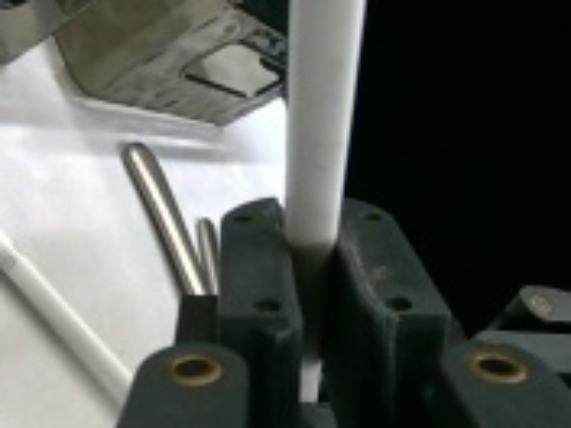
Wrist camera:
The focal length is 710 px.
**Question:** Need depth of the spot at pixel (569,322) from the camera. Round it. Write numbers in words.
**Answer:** Sixteen centimetres.

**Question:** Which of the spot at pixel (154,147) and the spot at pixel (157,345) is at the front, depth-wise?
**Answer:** The spot at pixel (157,345).

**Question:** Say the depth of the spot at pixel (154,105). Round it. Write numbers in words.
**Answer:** Thirty-three centimetres.

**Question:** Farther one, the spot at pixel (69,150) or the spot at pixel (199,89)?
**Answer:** The spot at pixel (199,89).

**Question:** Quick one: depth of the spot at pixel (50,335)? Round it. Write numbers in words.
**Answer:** Twenty-two centimetres.

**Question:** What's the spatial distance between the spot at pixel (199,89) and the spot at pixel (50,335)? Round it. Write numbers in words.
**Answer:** Fifteen centimetres.

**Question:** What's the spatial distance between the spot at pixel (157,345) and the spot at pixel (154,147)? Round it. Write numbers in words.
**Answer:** Ten centimetres.

